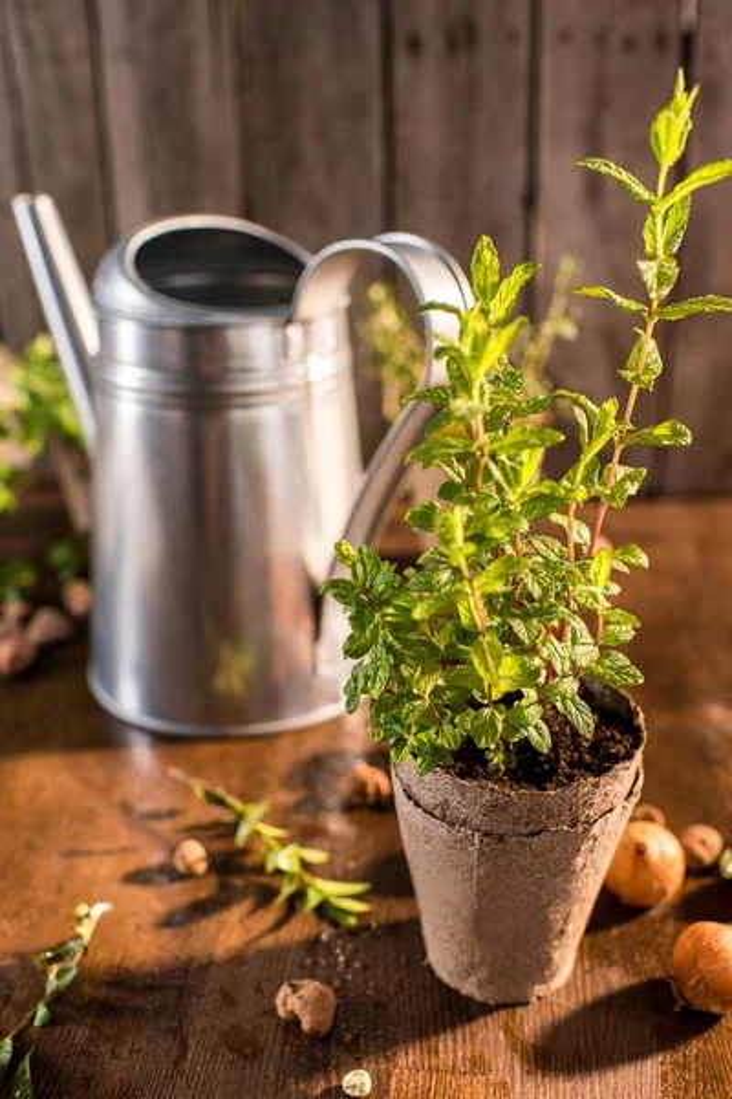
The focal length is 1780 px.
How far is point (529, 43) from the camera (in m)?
0.95
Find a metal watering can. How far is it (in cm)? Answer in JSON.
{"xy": [222, 458], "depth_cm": 71.2}
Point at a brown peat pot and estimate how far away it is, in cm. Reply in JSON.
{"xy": [515, 867], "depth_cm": 57.6}
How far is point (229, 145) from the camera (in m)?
0.97
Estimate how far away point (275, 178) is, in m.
0.98
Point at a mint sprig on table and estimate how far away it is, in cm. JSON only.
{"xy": [284, 856], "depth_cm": 65.5}
